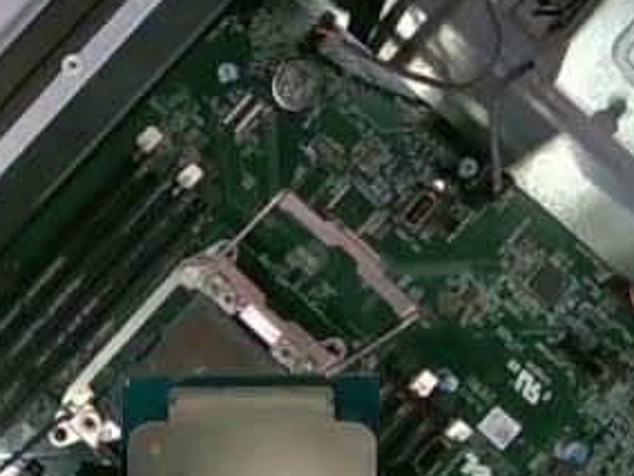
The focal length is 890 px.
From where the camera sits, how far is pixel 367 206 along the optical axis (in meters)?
0.350

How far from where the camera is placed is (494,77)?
14.49 inches

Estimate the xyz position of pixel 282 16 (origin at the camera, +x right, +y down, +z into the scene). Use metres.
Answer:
(-0.013, -0.087, 0.344)

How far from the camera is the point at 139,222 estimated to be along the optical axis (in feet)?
1.102

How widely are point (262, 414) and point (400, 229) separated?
0.207m

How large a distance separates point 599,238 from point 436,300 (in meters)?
0.075

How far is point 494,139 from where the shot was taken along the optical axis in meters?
0.307

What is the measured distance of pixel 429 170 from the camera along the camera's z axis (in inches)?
13.88

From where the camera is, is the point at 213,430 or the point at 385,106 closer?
the point at 213,430

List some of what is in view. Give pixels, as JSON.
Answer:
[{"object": "cpu cover", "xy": [333, 262]}]

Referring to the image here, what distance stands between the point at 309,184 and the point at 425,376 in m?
0.083

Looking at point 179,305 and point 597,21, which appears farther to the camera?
point 179,305

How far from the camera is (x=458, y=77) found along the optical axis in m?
0.366

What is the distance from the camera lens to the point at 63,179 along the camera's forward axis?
33.0 cm

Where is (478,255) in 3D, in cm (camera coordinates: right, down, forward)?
(6.2, 0.6, 35.5)

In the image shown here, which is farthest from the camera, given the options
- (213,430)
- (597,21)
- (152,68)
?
(152,68)

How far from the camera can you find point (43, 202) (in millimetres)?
330

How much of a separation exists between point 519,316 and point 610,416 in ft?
0.169
